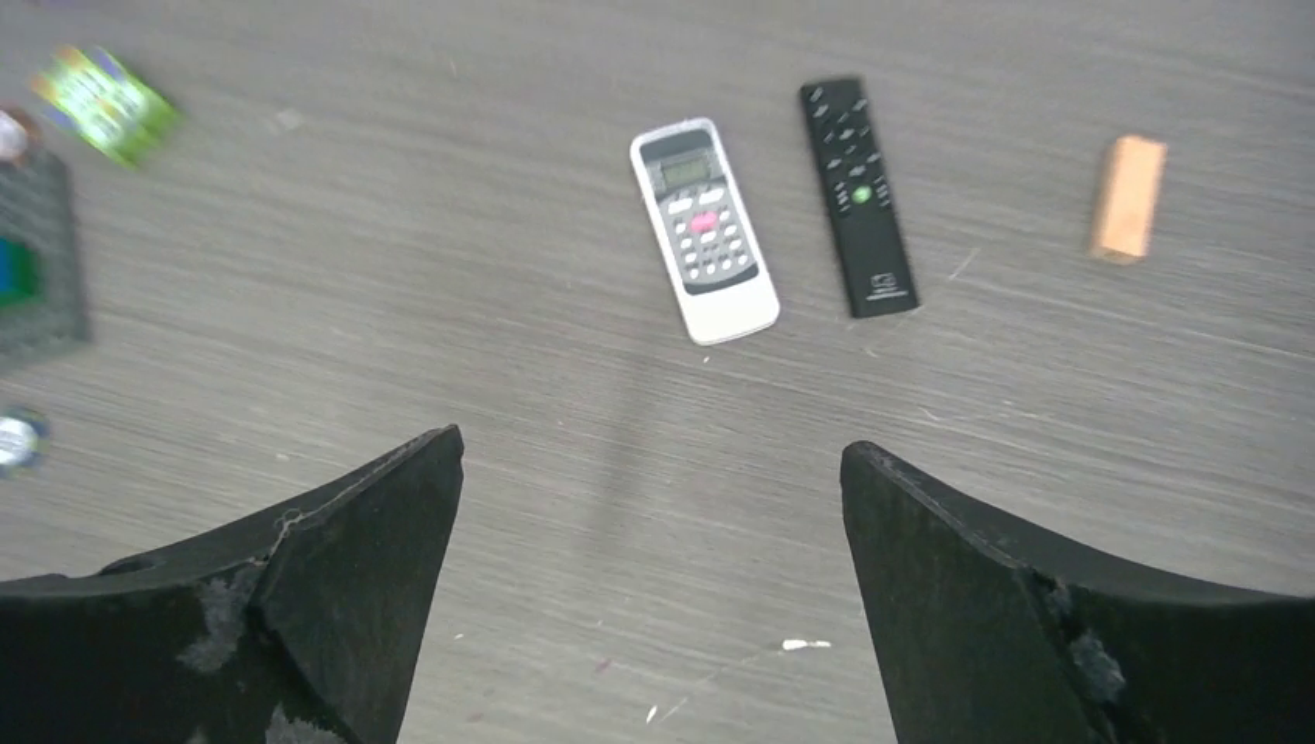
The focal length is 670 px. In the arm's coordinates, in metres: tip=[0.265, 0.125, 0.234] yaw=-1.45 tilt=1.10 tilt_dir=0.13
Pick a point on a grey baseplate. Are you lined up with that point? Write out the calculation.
Grey baseplate: pixel (42, 324)
Where the gripper would land, going straight down: (665, 492)
Gap right in the picture ≈ -0.366 m
Gap up in the picture ≈ 0.094 m
Picture right, in the arm's axes = (cos(yaw), sin(yaw)) = (cos(-1.45), sin(-1.45)) = (0.121, -0.993)
Picture up, in the arm's axes = (-sin(yaw), cos(yaw)) = (0.993, 0.121)
Move = gap right × picture right + gap up × picture up = -0.366 × (0.121, -0.993) + 0.094 × (0.993, 0.121) = (0.049, 0.375) m
Goal = tip + move = (0.265, 0.125) + (0.049, 0.375) = (0.314, 0.500) m
Distance to move = √(0.049² + 0.375²) = 0.378 m
Lined up (within 0.02 m)? 0.378 ≥ 0.02, so no
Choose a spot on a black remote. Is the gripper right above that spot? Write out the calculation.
Black remote: pixel (838, 112)
Where the gripper would land, going straight down: (665, 492)
Gap right in the picture ≈ 0.104 m
Gap up in the picture ≈ 0.229 m
Picture right, in the arm's axes = (cos(yaw), sin(yaw)) = (cos(-1.45), sin(-1.45)) = (0.121, -0.993)
Picture up, in the arm's axes = (-sin(yaw), cos(yaw)) = (0.993, 0.121)
Move = gap right × picture right + gap up × picture up = 0.104 × (0.121, -0.993) + 0.229 × (0.993, 0.121) = (0.240, -0.076) m
Goal = tip + move = (0.265, 0.125) + (0.240, -0.076) = (0.505, 0.049) m
Distance to move = √(0.240² + (-0.076)²) = 0.252 m
Lined up (within 0.02 m)? 0.252 ≥ 0.02, so no
